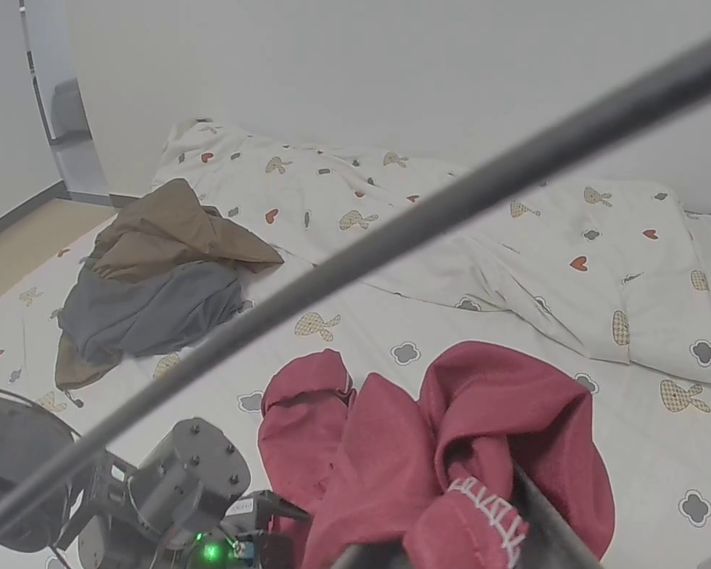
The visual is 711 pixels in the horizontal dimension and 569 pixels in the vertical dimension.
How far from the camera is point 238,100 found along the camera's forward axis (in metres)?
1.317

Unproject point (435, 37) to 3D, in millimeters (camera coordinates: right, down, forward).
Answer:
(188, -686, 907)

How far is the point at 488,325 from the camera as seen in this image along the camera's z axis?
2.011 feet

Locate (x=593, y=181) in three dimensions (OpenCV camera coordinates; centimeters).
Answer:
(65.1, -29.1, 87.9)

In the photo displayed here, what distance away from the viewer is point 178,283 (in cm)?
65.7

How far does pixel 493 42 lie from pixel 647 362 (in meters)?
0.881

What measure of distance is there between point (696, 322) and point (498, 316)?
34.5cm

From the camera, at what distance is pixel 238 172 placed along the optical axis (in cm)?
111.6

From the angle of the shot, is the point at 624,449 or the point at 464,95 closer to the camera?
the point at 624,449

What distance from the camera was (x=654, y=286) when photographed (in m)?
0.526

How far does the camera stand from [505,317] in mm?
617

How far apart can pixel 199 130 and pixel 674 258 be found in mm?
1500

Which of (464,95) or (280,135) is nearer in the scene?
(464,95)

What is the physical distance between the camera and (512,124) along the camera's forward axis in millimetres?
943

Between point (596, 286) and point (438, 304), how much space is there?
0.285 m

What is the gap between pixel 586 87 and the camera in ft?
2.602

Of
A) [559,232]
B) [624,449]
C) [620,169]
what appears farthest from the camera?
[620,169]

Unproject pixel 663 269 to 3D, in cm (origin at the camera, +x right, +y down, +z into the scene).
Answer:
(57.3, -2.4, 55.0)

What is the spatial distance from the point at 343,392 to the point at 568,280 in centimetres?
42.1

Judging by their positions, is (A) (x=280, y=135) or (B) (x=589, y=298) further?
(A) (x=280, y=135)

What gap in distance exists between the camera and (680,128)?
708 mm

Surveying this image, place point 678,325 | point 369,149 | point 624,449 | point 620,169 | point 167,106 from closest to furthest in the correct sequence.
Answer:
point 624,449, point 678,325, point 620,169, point 369,149, point 167,106

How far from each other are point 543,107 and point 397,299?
69.4 centimetres
